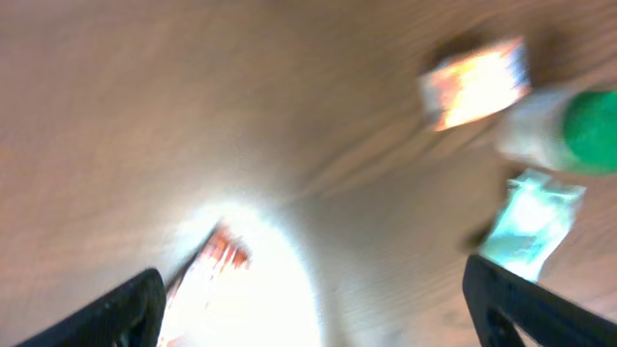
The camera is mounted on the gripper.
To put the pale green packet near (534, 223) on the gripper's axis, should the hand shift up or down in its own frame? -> down
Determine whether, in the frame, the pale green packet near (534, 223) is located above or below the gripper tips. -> above
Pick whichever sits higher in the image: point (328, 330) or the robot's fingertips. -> the robot's fingertips
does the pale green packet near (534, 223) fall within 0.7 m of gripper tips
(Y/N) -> Y
